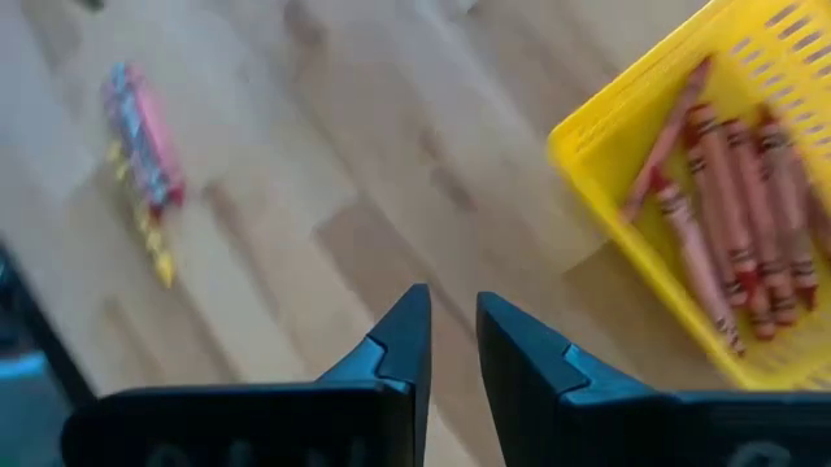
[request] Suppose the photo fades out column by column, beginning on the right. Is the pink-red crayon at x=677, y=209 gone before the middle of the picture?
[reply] Yes
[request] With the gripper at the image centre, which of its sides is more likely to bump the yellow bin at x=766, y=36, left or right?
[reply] Right
